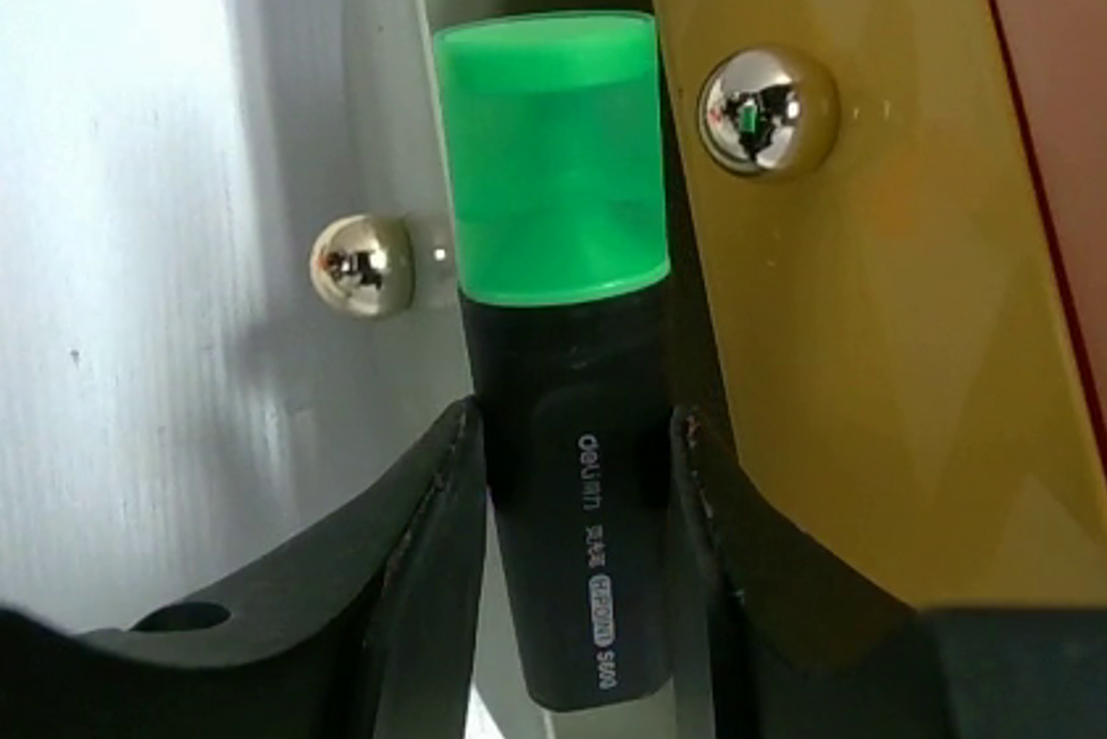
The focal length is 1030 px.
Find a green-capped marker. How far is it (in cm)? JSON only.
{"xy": [550, 98], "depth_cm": 11.7}
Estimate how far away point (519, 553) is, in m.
0.141
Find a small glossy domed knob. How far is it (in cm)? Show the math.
Position in the image: (766, 103)
Opposite edges: (700, 113), (837, 113)
Apparent size = 837 - 700 = 137 px
Physical size ≈ 2.2 cm
Distance = focal length × physical size / apparent size = 1030 × 2.2 / 137 = 16.5 cm
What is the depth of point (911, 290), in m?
0.157
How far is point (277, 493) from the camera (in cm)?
25.2
